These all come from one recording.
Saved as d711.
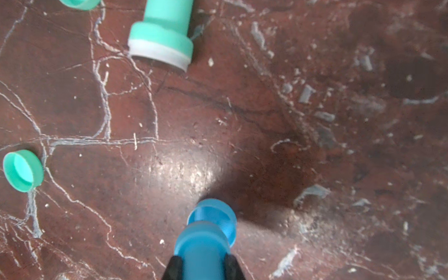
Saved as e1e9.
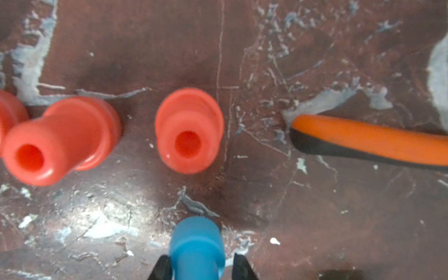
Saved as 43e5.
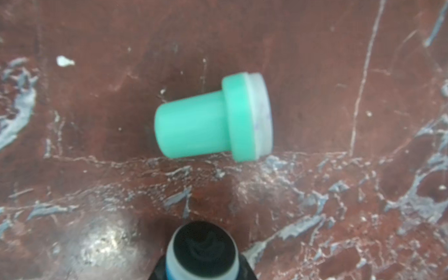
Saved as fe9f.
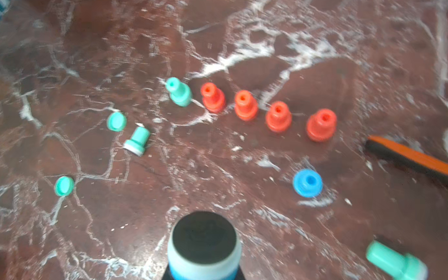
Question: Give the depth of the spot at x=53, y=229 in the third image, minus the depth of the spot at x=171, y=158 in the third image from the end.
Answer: 0.8 inches.

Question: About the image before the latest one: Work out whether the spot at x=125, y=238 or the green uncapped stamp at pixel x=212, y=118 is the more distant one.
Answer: The spot at x=125, y=238.

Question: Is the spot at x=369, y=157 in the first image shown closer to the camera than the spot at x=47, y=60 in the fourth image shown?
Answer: Yes.

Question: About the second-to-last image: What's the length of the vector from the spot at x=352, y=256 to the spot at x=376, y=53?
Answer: 3.4 inches.

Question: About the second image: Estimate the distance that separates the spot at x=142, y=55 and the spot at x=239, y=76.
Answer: 1.6 inches.

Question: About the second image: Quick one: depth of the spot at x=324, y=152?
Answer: 3.5 inches.

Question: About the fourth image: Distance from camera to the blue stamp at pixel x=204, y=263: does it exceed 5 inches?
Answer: No.

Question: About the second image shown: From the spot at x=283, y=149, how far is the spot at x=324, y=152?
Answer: 0.8 inches.

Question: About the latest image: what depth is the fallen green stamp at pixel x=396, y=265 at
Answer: 7.8 inches.

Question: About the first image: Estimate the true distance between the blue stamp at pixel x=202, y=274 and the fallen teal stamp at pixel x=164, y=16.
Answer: 3.6 inches.

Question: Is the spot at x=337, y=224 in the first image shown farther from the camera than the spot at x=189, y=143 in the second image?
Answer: Yes.

